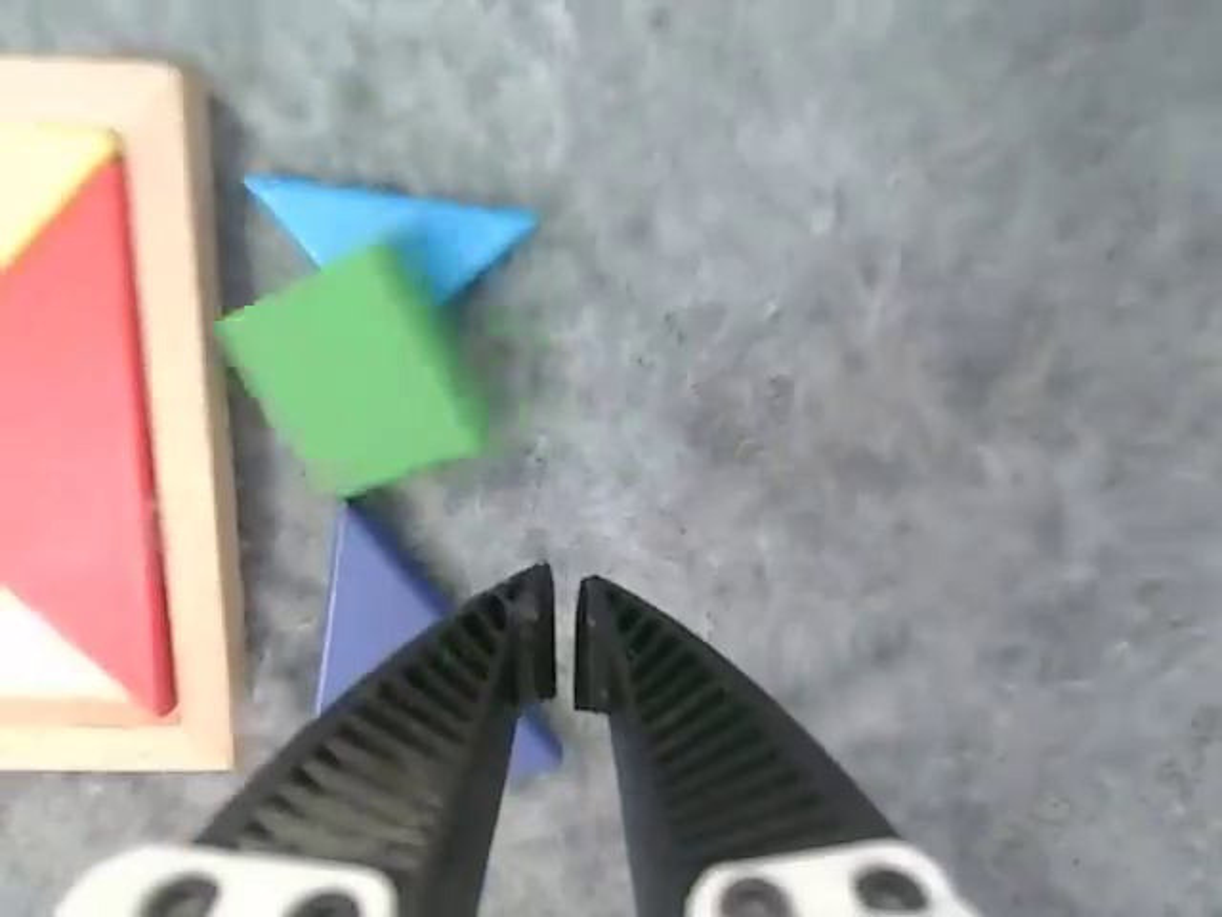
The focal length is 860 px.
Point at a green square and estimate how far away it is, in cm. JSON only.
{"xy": [346, 358], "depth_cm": 13.3}
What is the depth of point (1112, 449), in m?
0.160
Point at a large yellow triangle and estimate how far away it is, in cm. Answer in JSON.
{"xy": [48, 161], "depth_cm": 13.2}
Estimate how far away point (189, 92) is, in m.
0.135
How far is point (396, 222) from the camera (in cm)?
13.9
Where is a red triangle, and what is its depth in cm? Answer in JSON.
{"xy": [79, 514], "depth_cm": 14.4}
